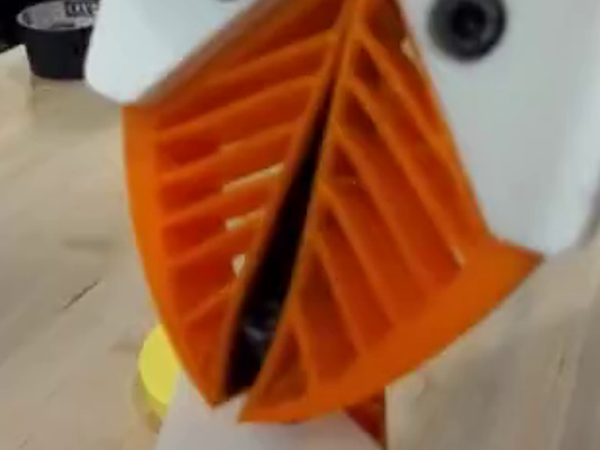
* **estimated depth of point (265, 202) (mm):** 145
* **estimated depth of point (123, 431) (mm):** 356
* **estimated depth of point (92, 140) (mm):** 599
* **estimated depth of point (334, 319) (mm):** 140
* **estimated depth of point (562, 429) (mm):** 339
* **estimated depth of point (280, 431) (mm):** 149
